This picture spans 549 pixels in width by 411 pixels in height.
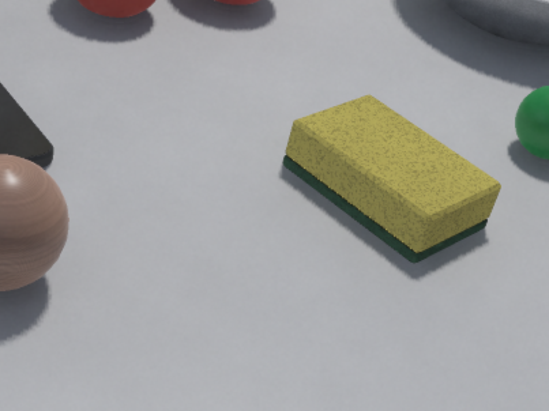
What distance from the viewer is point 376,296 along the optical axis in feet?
1.803

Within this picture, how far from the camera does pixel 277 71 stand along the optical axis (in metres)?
0.701

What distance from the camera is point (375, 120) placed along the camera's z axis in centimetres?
62.1

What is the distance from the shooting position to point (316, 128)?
1.974 feet

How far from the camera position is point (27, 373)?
1.518 ft
